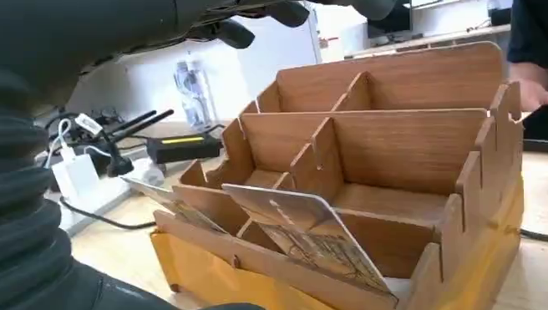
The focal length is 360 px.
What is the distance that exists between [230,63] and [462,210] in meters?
0.76

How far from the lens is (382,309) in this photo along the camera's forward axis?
11.9 centimetres

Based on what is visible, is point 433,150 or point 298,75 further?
point 298,75

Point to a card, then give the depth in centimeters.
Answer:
[312, 232], 11.7 centimeters

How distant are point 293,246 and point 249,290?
0.06 metres

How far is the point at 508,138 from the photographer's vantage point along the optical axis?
0.574 ft

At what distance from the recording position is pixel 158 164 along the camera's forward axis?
0.58m

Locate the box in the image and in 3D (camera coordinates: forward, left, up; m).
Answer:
[411,195], at (0.213, -0.084, -0.025)

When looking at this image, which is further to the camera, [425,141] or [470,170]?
[425,141]

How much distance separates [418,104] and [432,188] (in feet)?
0.20

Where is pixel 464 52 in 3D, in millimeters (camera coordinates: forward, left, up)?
(199, -111, 60)

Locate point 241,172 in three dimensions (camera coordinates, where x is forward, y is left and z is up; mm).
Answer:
(306, 26, -15)

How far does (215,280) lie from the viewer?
218mm

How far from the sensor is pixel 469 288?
152 millimetres

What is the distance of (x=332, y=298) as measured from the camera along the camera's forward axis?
0.14 meters

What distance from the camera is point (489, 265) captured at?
17.1 centimetres

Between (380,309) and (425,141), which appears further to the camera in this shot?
(425,141)

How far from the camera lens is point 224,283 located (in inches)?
8.23

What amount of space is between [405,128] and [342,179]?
0.06 meters
